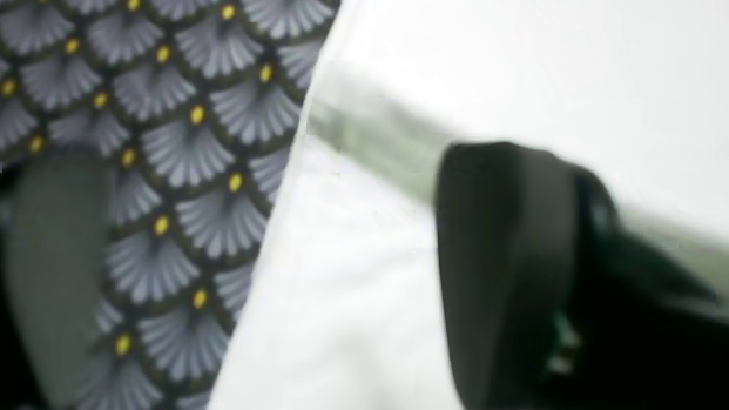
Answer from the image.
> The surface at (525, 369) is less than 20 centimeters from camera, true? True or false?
true
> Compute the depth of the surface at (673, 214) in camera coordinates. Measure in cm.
19.7 centimeters
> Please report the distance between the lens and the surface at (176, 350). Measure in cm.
19.5 centimeters
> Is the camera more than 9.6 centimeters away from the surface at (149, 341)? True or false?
true
